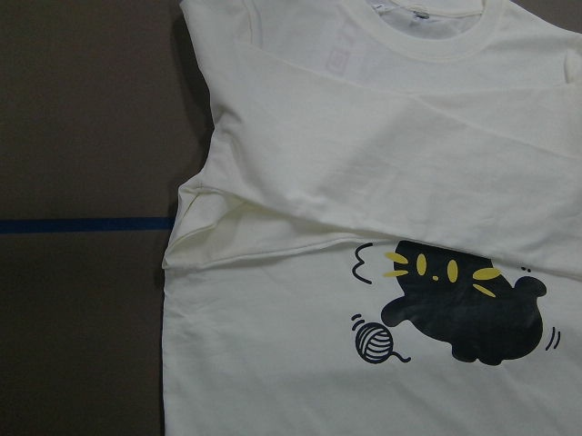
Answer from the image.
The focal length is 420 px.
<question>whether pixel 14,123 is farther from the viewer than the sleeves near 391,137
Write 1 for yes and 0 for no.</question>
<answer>0</answer>
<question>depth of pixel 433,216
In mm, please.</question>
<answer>378 mm.</answer>
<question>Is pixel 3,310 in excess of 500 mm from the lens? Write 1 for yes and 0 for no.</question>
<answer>0</answer>
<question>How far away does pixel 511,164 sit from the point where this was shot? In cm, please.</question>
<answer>41.5 cm.</answer>
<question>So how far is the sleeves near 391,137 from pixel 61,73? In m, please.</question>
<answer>0.285 m.</answer>
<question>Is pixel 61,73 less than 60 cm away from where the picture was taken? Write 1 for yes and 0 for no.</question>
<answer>1</answer>
